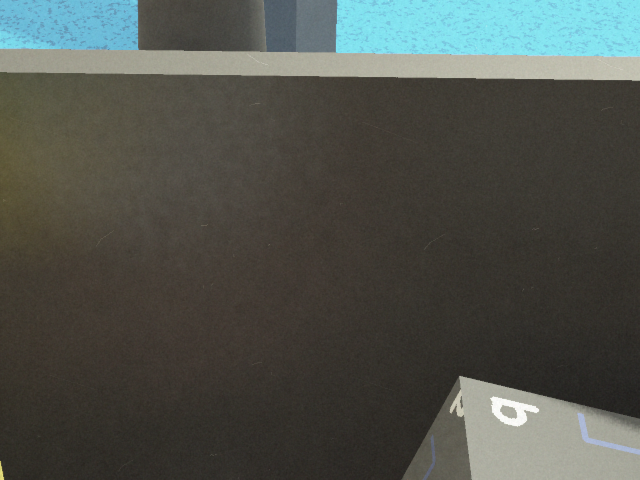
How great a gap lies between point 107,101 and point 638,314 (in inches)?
4.93

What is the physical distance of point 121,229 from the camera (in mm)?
296

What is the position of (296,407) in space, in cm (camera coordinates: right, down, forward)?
(-0.5, 3.9, 32.9)

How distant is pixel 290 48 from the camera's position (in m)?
1.753

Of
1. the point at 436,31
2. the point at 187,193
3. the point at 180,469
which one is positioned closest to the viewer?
the point at 187,193

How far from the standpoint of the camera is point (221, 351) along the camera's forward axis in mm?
318

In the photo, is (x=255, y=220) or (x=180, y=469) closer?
(x=255, y=220)

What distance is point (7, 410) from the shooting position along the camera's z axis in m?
0.329

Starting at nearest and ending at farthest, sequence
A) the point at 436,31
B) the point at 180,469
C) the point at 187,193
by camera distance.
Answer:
the point at 187,193 < the point at 180,469 < the point at 436,31

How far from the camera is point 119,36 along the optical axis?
1.975 meters

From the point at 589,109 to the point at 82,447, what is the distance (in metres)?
0.145

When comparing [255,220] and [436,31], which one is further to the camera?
[436,31]

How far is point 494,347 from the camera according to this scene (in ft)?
1.043

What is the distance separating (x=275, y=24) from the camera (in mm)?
1743

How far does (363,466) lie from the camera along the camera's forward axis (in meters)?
0.342

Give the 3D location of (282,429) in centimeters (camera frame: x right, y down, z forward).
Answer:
(-0.9, 4.5, 33.3)

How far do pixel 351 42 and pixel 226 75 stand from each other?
5.644ft

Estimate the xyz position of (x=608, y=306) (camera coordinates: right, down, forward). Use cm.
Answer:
(6.3, 1.5, 31.1)

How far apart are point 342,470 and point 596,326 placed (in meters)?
0.072

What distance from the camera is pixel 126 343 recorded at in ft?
1.037

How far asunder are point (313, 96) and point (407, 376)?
78mm

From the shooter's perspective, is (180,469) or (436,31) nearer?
(180,469)
